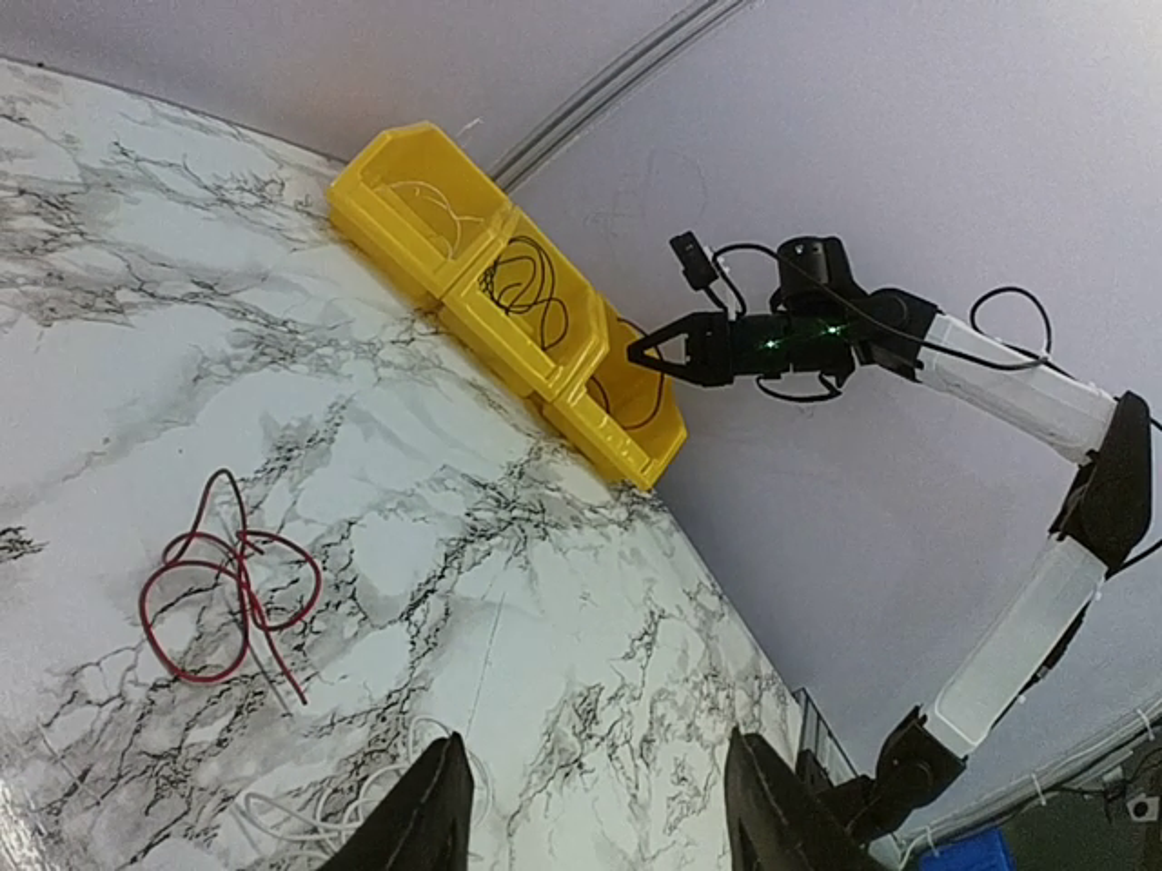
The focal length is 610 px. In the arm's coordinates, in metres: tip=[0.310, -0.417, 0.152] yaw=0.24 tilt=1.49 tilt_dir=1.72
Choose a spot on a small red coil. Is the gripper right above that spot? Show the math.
Small red coil: at (231, 567)
Spot straight below the gripper: (254, 867)
Error right in the image ≈ -0.052 m
Error up in the image ≈ 0.100 m
Image right, in the arm's axes = (cos(yaw), sin(yaw)) = (cos(0.24), sin(0.24)) = (0.971, 0.238)
Image up, in the arm's axes = (-sin(yaw), cos(yaw)) = (-0.238, 0.971)
Move = error right * image right + error up * image up = -0.052 * (0.971, 0.238) + 0.100 * (-0.238, 0.971) = (-0.074, 0.085) m
Target = tip + move = (0.310, -0.417) + (-0.074, 0.085) = (0.236, -0.332) m
Distance to move = sqrt((-0.074)^2 + 0.085^2) = 0.113 m
Lined up (within 0.02 m)? 0.113 >= 0.02, so no
